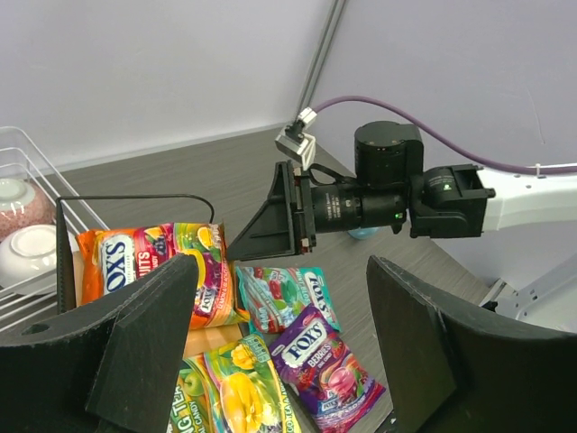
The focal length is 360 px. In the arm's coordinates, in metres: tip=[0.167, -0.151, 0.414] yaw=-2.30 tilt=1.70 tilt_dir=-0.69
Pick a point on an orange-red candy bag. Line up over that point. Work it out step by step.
Orange-red candy bag: at (119, 256)
Where the gripper would land: (215, 421)
Offset right in the image ≈ -0.120 m
Offset up in the image ≈ 0.141 m
Image right, in the arm's axes = (cos(yaw), sin(yaw)) = (cos(-2.30), sin(-2.30)) = (-0.666, -0.746)
Image up, in the arm's axes = (-sin(yaw), cos(yaw)) = (0.746, -0.666)
Move = offset right * image right + offset up * image up = -0.120 * (-0.666, -0.746) + 0.141 * (0.746, -0.666) = (0.185, -0.004) m
Target = tip + move = (0.167, -0.151) + (0.185, -0.004) = (0.352, -0.155) m
Length of the move = sqrt(0.185^2 + (-0.004)^2) = 0.185 m
Lined up before moving (within 0.02 m)? 0.185 >= 0.02, so no
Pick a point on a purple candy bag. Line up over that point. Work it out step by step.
Purple candy bag: at (313, 361)
Where the gripper would land: (215, 421)
Offset right in the image ≈ 0.142 m
Offset up in the image ≈ 0.139 m
Image right, in the arm's axes = (cos(yaw), sin(yaw)) = (cos(-2.30), sin(-2.30)) = (-0.666, -0.746)
Image up, in the arm's axes = (-sin(yaw), cos(yaw)) = (0.746, -0.666)
Move = offset right * image right + offset up * image up = 0.142 * (-0.666, -0.746) + 0.139 * (0.746, -0.666) = (0.009, -0.199) m
Target = tip + move = (0.167, -0.151) + (0.009, -0.199) = (0.176, -0.350) m
Length of the move = sqrt(0.009^2 + (-0.199)^2) = 0.199 m
Lined up before moving (within 0.02 m)? 0.199 >= 0.02, so no
